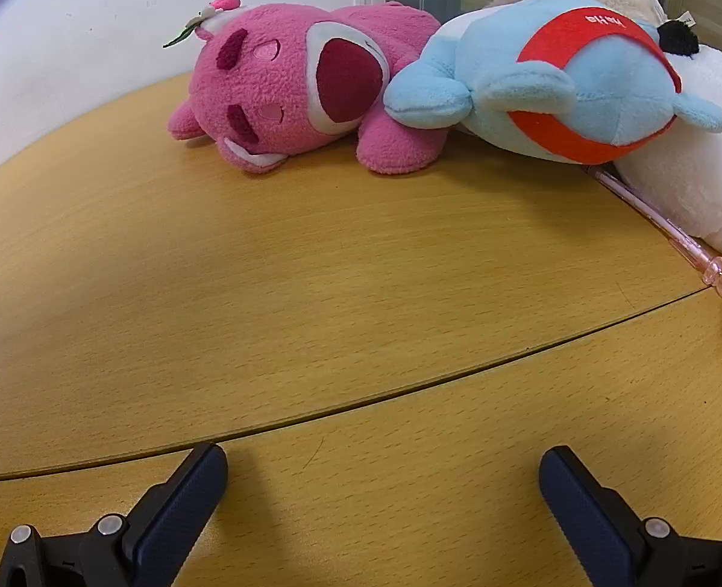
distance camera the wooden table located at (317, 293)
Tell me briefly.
Estimated at 16.0 cm.

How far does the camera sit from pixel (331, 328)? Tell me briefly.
14.6 cm.

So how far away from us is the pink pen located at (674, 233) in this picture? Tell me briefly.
The depth is 18.2 cm.

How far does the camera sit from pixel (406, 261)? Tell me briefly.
The camera is 17.2 cm from pixel (406, 261).

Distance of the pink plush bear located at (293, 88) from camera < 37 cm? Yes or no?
Yes.

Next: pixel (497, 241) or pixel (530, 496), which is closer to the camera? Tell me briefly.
Should be pixel (530, 496).

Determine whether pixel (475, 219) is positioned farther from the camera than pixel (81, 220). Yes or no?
No.

